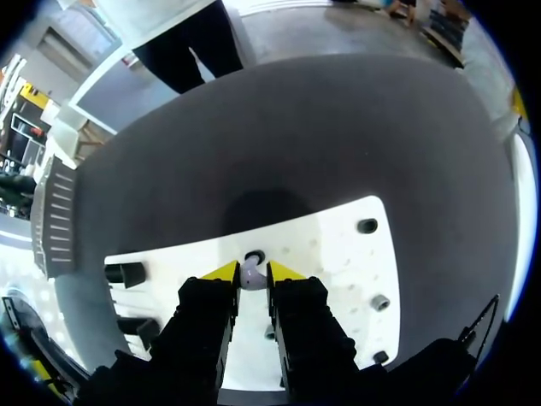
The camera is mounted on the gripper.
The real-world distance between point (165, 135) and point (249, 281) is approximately 176 mm.
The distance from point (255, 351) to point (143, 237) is 151 mm.
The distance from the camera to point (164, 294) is 129 mm.
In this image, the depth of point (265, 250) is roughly 124 mm.
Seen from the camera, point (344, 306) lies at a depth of 106 mm.
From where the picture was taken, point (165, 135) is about 168 mm away.
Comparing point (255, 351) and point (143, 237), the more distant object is point (143, 237).
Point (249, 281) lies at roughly 95 mm from the camera.
